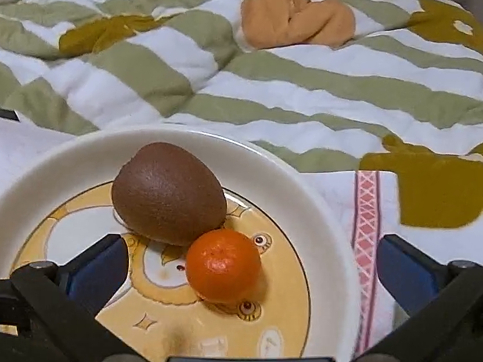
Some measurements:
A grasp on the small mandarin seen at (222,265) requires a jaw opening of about 3.7 cm.
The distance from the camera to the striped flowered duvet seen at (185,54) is 65.0 cm.
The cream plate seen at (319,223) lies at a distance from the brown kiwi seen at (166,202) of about 8.0 cm.
